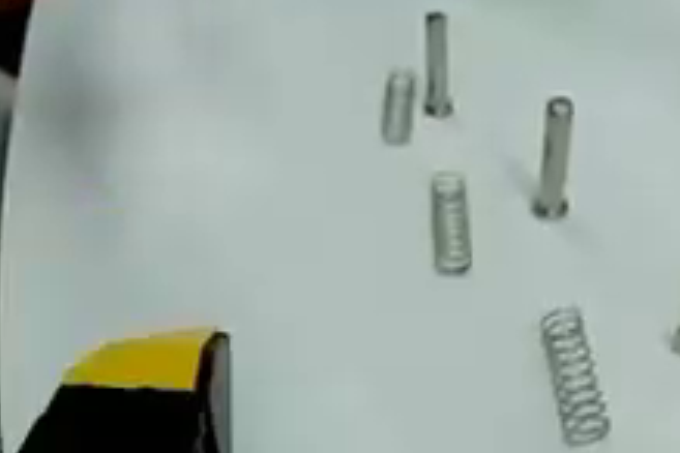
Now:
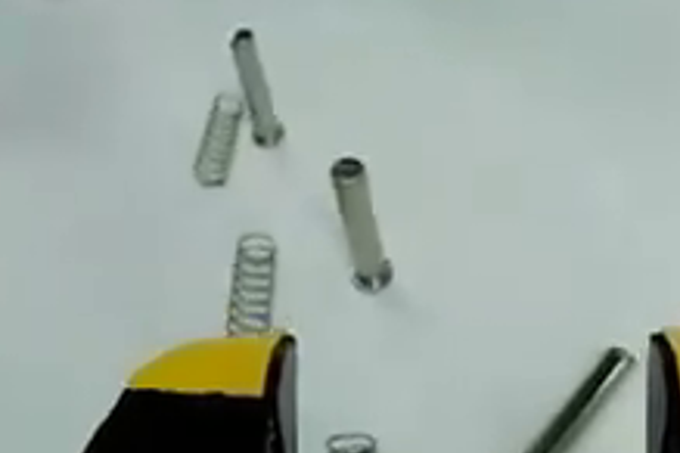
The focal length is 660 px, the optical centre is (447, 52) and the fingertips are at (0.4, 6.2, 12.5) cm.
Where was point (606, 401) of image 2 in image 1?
out of view
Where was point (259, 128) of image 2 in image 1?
[432, 102]
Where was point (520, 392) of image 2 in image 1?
[676, 289]
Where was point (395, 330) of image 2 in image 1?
[572, 249]
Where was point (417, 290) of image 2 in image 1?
[586, 219]
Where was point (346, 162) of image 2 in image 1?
[559, 101]
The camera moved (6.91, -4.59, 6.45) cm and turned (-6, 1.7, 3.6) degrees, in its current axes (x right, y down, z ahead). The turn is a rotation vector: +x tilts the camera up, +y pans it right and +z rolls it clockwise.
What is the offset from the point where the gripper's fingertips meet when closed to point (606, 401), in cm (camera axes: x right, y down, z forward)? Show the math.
Match in image 1: out of view, so can't triangulate
Estimated depth ≈ 18.8 cm
Right of the camera ≈ 5.1 cm
Down from the camera ≈ 11.3 cm
From the fingertips = (right, down, depth) - fingertips = (5.1, 11.3, 18.8) - (0.4, 6.2, 12.5) = (4.7, 5.1, 6.3) cm
Between the fingers? no
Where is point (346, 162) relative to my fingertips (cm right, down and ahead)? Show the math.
Match in image 1: (559, 101)
Lens distortion: small
With the camera's turn undone = (559, 101) rotated by (6, -1.7, -3.6) degrees = (539, 25)
Disparity in x = 539 - 346 = 193 px
Pixels from centre = 539 - 447 = 92 px
Depth = (focal length × move right - pixels from centre × move ahead) / disparity = (660 × 6.91 - 92 × 6.45) / 193 = (4560.6 - 593.4) / 193 = 3967.2 / 193 = 20.6 cm
Right of the camera = (x - centre x) × depth / focal length = (346 - 447) × 20.6 / 660 = -3.2 cm
Down from the camera = (y - centre y) × depth / focal length = (162 - 52) × 20.6 / 660 = 3.4 cm
From the fingertips = (right, down, depth) - fingertips = (-3.2, 3.4, 20.6) - (0.4, 6.2, 12.5) = (-3.6, -2.8, 8.1) cm
Between the fingers? no
